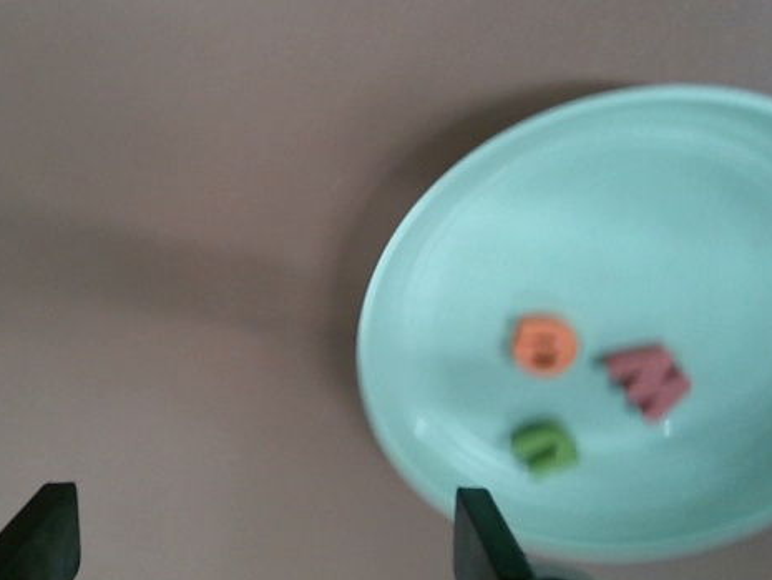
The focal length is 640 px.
Q1. How far sideways must you move the gripper to be aligned with the blue plate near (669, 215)? I need it in millimeters.
A1. It comes to 143 mm to the right.

Q2. Forward distance along the gripper's pointing direction, fingertips to the blue plate? I need it in millimeters.
A2. Looks like 80 mm.

Q3. How far is the blue plate from the tool's pointing line, up or down, in the wrist camera image? I need it in millimeters.
A3. About 71 mm up.

